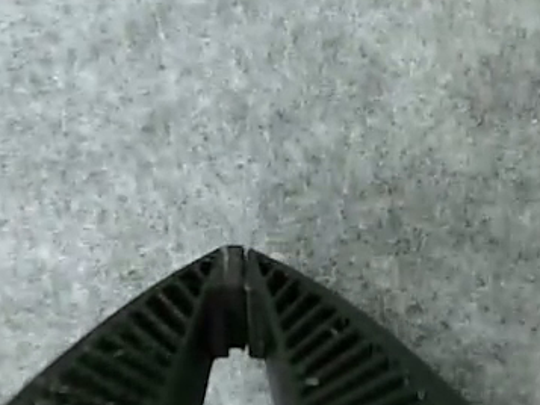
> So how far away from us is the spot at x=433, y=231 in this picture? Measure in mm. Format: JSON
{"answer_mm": 132}
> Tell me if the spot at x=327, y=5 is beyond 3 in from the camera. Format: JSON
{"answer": true}
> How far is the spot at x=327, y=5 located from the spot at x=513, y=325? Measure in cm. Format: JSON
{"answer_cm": 7.1}
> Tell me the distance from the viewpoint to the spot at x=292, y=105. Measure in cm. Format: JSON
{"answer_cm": 13.6}
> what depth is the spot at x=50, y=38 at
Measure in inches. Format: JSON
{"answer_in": 5.6}
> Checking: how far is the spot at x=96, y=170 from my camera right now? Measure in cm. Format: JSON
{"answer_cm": 14.1}
